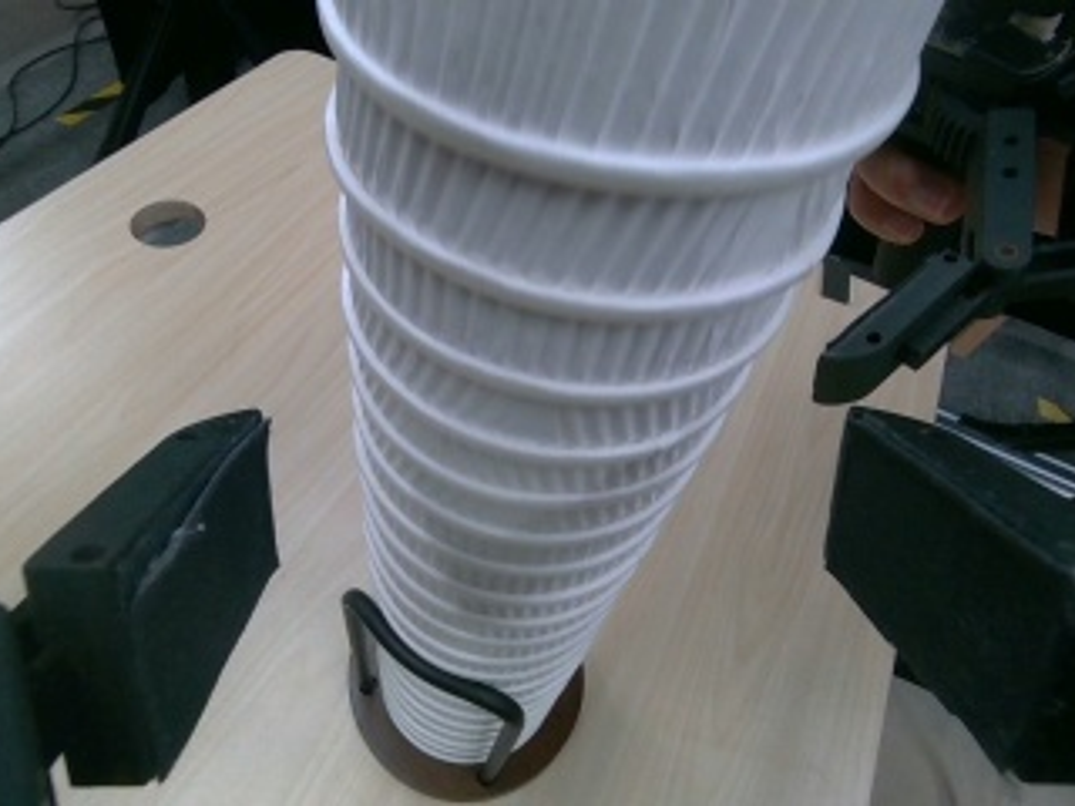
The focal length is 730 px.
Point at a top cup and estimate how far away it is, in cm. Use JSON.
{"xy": [697, 95], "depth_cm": 7.5}
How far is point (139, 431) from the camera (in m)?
0.40
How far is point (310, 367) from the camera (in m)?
0.44
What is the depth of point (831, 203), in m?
0.10
